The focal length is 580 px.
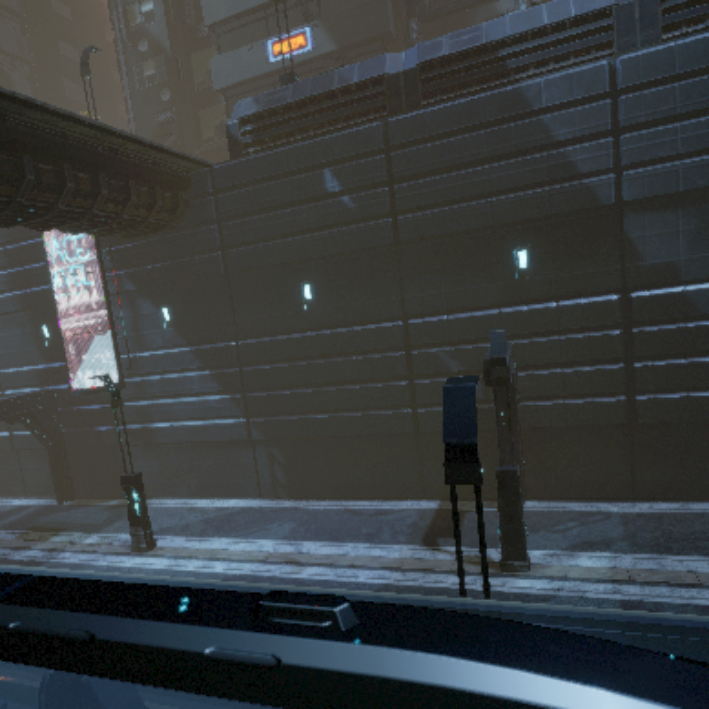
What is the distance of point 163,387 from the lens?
21519 mm

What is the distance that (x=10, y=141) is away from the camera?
42.0 feet

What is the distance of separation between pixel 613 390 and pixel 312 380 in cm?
893

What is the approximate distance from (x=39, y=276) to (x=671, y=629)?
23.3 m

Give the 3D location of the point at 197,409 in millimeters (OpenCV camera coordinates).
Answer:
(-5961, 2105, 21217)

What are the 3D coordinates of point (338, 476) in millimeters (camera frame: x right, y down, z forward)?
(-667, 4337, 20231)

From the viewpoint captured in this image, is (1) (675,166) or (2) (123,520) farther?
(2) (123,520)

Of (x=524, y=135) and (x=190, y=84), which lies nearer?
(x=524, y=135)

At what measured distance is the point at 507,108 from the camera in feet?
57.2

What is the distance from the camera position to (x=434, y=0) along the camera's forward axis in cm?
2815

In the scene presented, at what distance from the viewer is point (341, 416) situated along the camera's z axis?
19.7 m

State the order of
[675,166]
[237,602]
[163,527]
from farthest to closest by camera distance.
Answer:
[163,527] > [675,166] > [237,602]

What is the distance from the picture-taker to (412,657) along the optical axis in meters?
2.39

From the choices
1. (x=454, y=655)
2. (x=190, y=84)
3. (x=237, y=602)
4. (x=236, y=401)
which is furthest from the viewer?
(x=190, y=84)

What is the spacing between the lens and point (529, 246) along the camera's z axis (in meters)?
17.9

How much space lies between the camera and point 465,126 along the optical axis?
699 inches

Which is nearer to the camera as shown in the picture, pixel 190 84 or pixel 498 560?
pixel 498 560

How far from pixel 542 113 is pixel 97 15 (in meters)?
44.4

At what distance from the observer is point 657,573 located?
44.1 ft

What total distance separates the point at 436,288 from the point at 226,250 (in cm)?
728

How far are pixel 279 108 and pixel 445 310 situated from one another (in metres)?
8.53

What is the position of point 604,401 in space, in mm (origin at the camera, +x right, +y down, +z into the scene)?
(6885, 1442, 17578)

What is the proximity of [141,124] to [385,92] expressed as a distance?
784 inches
